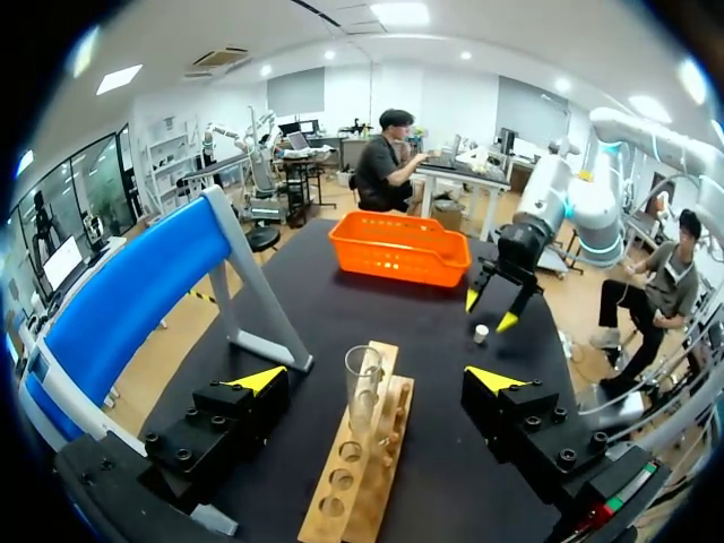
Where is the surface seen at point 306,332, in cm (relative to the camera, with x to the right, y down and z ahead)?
(-11.7, 8.4, 39.9)

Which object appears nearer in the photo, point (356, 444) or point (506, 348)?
point (356, 444)

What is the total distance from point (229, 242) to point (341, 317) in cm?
25.6

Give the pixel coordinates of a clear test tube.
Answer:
[362,390]

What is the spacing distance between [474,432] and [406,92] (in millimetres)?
5339

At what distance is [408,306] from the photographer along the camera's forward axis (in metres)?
0.46

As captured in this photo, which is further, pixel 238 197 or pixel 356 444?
pixel 238 197

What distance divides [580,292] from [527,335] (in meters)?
2.12

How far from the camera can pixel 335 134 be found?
15.096 ft

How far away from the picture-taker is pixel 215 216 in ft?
0.64

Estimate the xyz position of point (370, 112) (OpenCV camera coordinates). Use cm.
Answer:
(-6.9, -364.2, 418.6)

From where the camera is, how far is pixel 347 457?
18.0 centimetres

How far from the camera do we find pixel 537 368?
13.06 inches

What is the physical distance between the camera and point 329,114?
435.4 centimetres

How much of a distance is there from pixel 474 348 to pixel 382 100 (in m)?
5.26

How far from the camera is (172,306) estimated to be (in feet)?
0.51

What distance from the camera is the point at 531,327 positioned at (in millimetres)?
407

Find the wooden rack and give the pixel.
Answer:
[360,481]

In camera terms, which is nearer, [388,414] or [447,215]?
[388,414]
